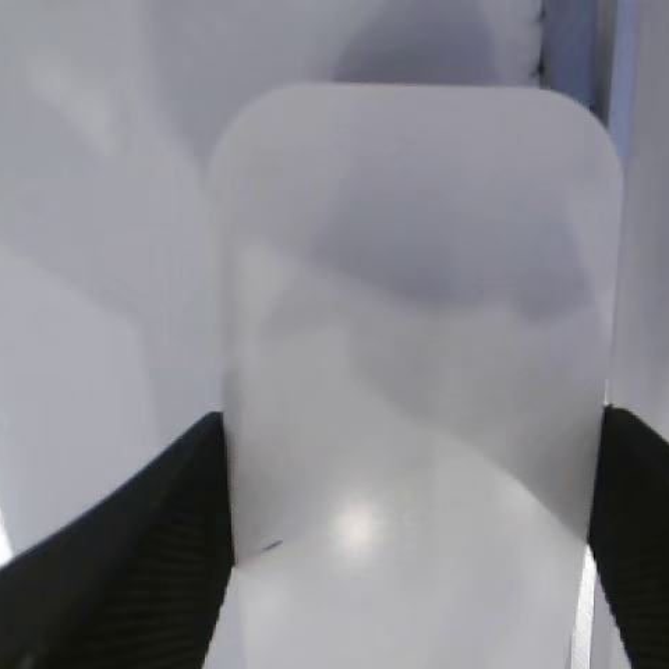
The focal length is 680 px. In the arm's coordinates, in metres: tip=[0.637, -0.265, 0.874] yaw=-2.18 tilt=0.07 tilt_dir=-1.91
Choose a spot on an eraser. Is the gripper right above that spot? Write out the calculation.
Eraser: at (414, 321)
Where the gripper would land: (413, 452)
Error right in the image ≈ 0.001 m
Error up in the image ≈ 0.027 m
Image right, in the arm's axes = (cos(yaw), sin(yaw)) = (cos(-2.18), sin(-2.18)) = (-0.572, -0.820)
Image up, in the arm's axes = (-sin(yaw), cos(yaw)) = (0.820, -0.572)
Move = error right × image right + error up × image up = 0.001 × (-0.572, -0.820) + 0.027 × (0.820, -0.572) = (0.022, -0.016) m
Target = tip + move = (0.637, -0.265) + (0.022, -0.016) = (0.659, -0.281) m
Length of the move = √(0.022² + (-0.016)²) = 0.027 m
Lined up (within 0.02 m)? 0.027 ≥ 0.02, so no
